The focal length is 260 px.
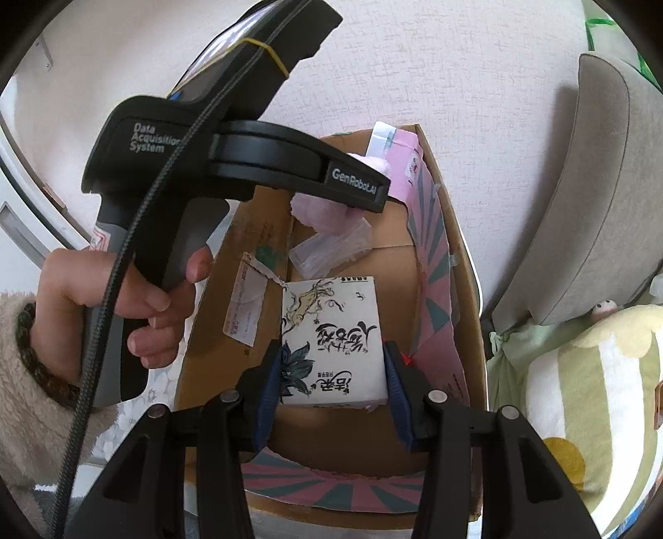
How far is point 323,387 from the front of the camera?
3.82 inches

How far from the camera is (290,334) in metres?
0.108

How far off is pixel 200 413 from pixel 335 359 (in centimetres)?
5.8

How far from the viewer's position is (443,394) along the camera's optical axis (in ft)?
0.228

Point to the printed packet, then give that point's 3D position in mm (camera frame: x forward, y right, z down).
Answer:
(334, 344), at (105, 1, 28)

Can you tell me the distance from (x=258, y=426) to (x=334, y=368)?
44 mm

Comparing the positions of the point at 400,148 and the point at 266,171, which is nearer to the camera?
the point at 266,171

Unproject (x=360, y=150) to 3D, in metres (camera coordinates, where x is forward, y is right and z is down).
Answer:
(0.274, 0.033, -0.150)

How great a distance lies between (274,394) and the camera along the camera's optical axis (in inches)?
3.42

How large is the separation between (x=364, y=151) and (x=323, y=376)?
0.262 m

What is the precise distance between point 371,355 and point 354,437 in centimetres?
11.6

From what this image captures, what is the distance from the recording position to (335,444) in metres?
0.173

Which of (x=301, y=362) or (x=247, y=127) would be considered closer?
(x=247, y=127)

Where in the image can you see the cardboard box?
(460, 254)

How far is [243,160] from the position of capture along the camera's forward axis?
7.0cm

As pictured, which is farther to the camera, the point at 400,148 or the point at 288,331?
the point at 400,148

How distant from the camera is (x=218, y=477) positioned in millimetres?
39

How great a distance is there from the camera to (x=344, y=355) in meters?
0.103

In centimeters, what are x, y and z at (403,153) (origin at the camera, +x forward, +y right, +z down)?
(24.4, 7.7, -13.5)
